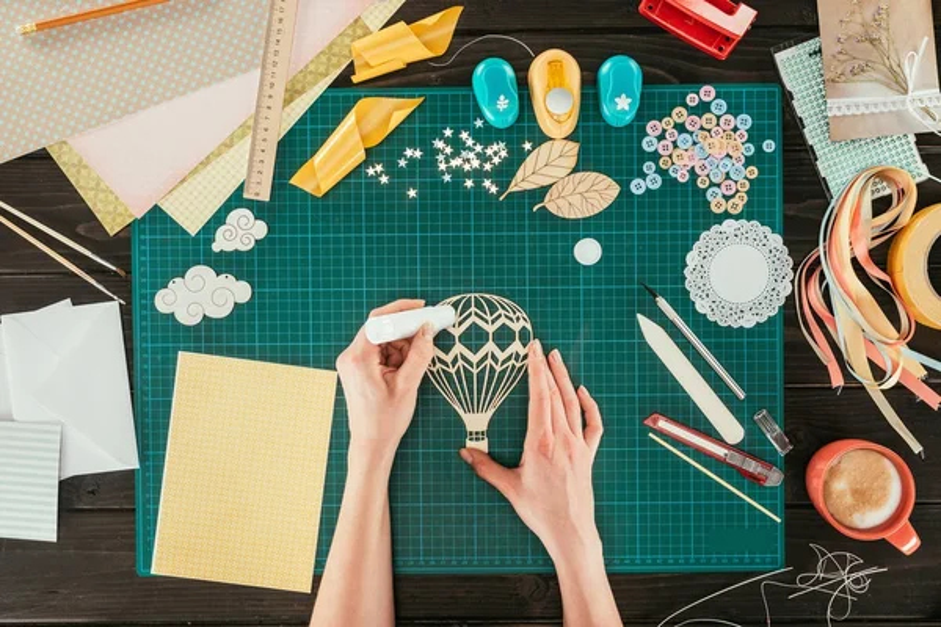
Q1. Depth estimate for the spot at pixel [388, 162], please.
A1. 0.854 m.

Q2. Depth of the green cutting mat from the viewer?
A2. 0.858 m.

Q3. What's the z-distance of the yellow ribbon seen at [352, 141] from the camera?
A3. 0.839 m.

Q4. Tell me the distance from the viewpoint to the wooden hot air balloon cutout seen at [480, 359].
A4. 0.855 m.

